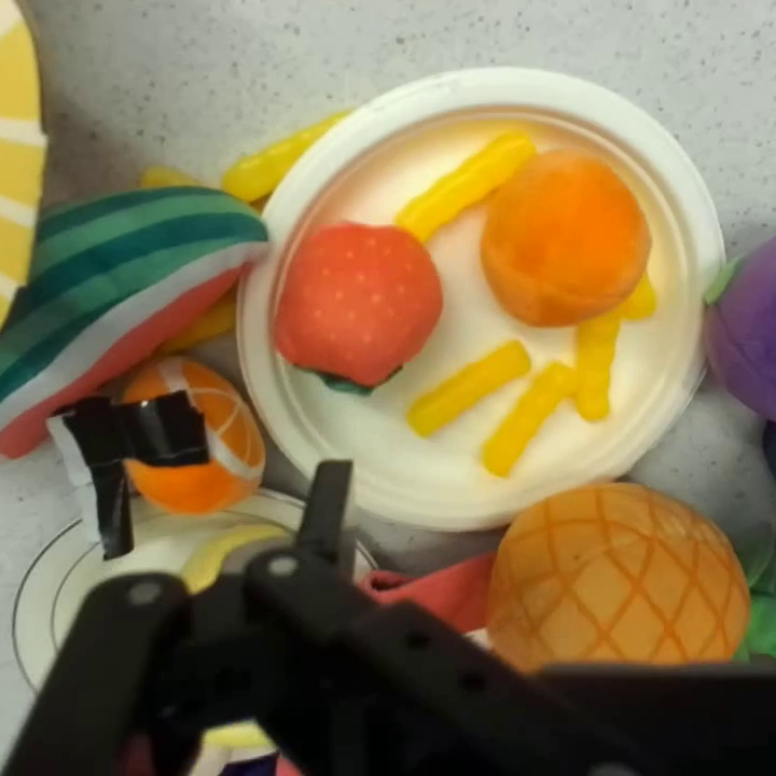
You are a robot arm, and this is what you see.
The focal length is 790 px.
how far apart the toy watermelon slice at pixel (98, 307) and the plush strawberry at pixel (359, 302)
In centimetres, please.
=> Approximately 7.5 centimetres.
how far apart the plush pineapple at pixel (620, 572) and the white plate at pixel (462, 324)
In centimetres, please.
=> Approximately 10.5 centimetres.
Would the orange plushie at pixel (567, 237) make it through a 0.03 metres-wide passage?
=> no
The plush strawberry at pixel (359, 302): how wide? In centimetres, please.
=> Maybe 5.2 centimetres.
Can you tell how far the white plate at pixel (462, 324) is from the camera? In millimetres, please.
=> The camera is 297 millimetres from the white plate at pixel (462, 324).
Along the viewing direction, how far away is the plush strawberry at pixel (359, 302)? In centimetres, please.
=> Estimated at 24.2 centimetres.
